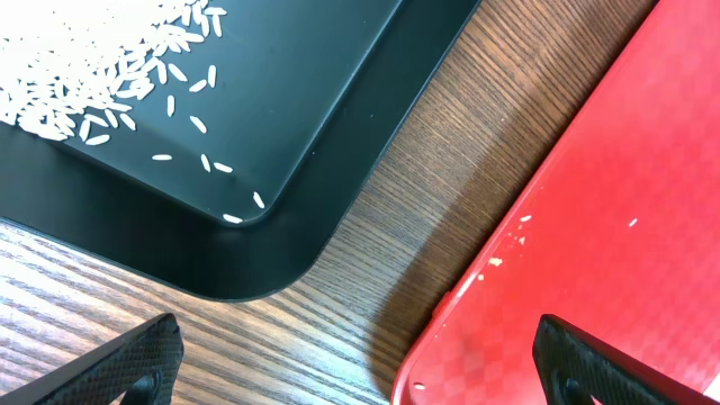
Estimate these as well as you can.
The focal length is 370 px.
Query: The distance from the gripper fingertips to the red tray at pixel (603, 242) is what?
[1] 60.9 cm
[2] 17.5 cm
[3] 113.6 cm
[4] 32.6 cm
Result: [2] 17.5 cm
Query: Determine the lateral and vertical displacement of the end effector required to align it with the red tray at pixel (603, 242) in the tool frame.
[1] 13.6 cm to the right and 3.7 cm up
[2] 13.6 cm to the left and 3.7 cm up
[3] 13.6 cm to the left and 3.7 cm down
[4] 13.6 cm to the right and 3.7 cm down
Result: [4] 13.6 cm to the right and 3.7 cm down
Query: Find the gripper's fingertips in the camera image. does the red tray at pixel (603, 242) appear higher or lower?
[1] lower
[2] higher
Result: [2] higher
